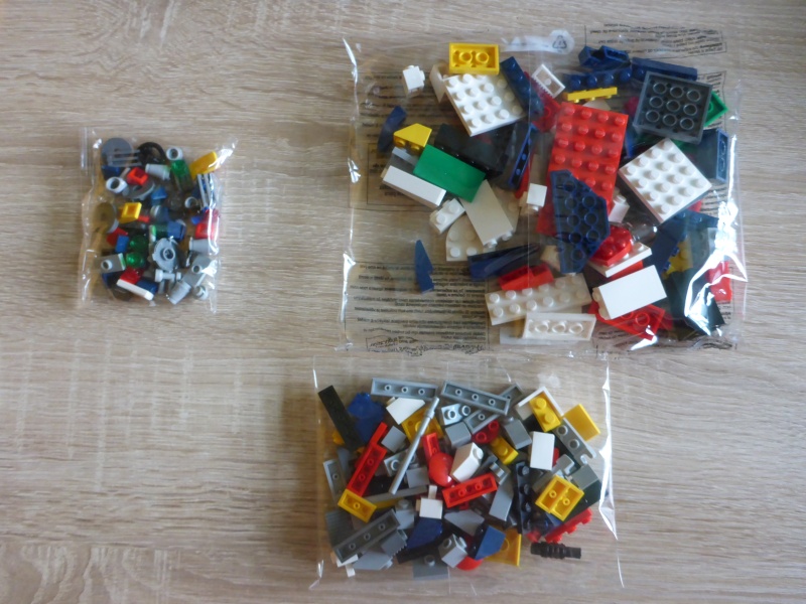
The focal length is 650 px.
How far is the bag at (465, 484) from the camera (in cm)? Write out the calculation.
Endpoints: (315, 468), (612, 468)
True size ~ 13.6 cm
Size in the image = 612 - 315 = 297 px
Distance from the camera = focal length * true size / size in the image = 650 * 13.6 / 297 = 29.8 cm
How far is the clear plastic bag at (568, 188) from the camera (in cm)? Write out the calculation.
Endpoints: (349, 180), (738, 180)
True size ~ 19.0 cm
Size in the image = 738 - 349 = 389 px
Distance from the camera = focal length * true size / size in the image = 650 * 19.0 / 389 = 31.7 cm
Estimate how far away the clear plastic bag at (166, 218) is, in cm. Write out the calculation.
Endpoints: (153, 141), (153, 302)
True size ~ 8.0 cm
Size in the image = 302 - 141 = 161 px
Distance from the camera = focal length * true size / size in the image = 650 * 8.0 / 161 = 32.3 cm
